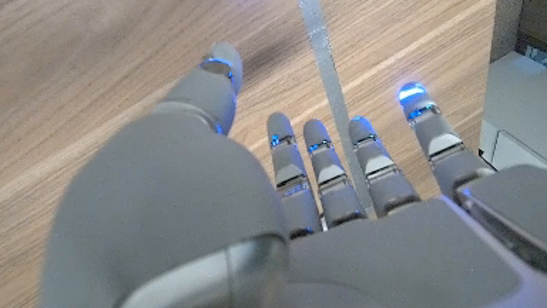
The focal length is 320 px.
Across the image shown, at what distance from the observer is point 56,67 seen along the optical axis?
0.241 meters

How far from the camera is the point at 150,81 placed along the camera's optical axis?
0.272 meters

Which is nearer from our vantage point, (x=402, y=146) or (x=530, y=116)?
(x=402, y=146)

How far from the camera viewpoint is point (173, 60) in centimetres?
26.8

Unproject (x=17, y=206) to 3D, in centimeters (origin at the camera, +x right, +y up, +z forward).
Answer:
(-23.2, -4.3, 29.5)

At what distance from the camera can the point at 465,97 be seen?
1.446ft

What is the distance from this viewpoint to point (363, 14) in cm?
30.6

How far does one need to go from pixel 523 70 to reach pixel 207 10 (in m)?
2.076

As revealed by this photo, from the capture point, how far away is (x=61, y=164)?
0.944ft

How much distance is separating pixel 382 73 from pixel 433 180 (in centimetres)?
26.3

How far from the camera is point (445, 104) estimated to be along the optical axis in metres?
0.433

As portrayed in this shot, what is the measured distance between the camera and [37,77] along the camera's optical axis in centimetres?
24.1

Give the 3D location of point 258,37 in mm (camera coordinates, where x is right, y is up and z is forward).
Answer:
(-13, 97, 283)

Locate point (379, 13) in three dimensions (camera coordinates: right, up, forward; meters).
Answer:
(0.108, 0.131, 0.312)

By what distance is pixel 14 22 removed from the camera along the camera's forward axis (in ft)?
0.711

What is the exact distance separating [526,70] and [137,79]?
212.1 cm

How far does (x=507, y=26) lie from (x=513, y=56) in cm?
19.5

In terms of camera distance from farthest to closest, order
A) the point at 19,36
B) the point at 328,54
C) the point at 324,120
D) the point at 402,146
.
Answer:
1. the point at 402,146
2. the point at 324,120
3. the point at 328,54
4. the point at 19,36

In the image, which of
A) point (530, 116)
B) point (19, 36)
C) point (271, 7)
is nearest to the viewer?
point (19, 36)

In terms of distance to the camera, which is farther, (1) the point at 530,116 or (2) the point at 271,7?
(1) the point at 530,116

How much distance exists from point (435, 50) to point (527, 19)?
180.5 centimetres

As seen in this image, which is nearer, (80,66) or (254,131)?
(80,66)

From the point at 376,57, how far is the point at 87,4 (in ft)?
0.895
